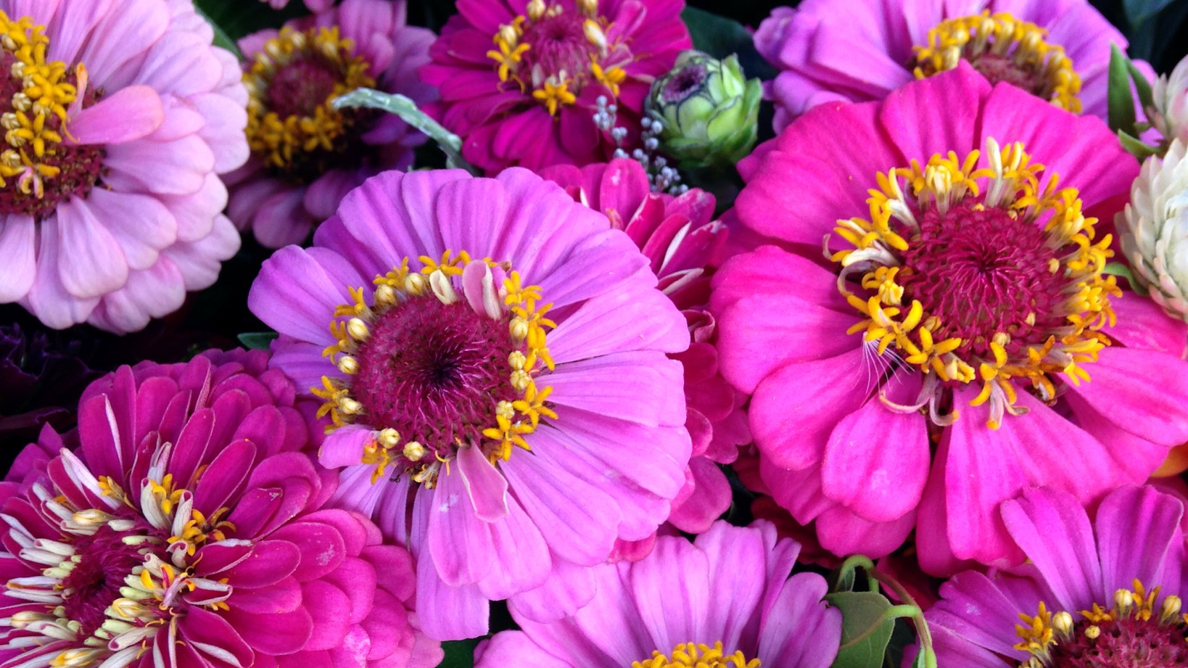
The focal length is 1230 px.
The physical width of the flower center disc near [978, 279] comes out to 41 mm.
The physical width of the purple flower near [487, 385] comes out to 64 mm.
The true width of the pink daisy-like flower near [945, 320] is 71 mm.
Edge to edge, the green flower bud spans 19 mm.
